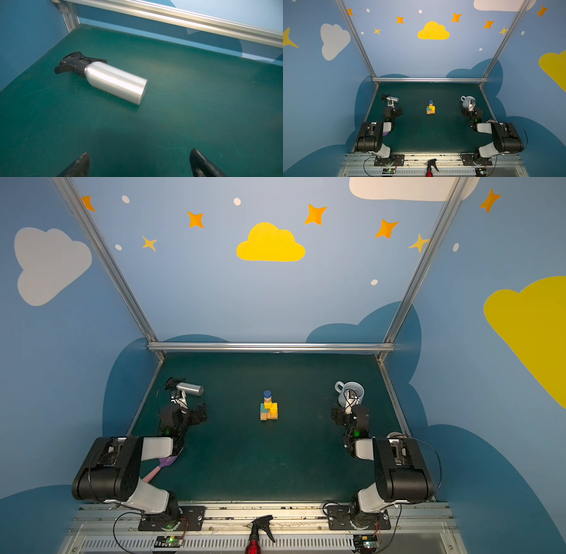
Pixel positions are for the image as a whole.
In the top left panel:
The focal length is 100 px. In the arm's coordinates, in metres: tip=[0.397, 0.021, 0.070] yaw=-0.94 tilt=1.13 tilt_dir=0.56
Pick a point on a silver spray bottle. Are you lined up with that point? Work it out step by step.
Silver spray bottle: at (114, 82)
Going straight down, the gripper lands at: (132, 163)
Gap right in the image ≈ -0.036 m
Gap up in the image ≈ 0.098 m
Image right, in the arm's axes = (cos(yaw), sin(yaw)) = (cos(-0.94), sin(-0.94)) = (0.590, -0.808)
Image up, in the arm's axes = (-sin(yaw), cos(yaw)) = (0.808, 0.590)
Move = gap right · image right + gap up · image up = -0.036 · (0.590, -0.808) + 0.098 · (0.808, 0.590) = (0.058, 0.087) m
New position = tip + move = (0.397, 0.021) + (0.058, 0.087) = (0.455, 0.108) m
Length of the move = √(0.058² + 0.087²) = 0.105 m
Lined up (within 0.02 m)? 0.105 ≥ 0.02, so no
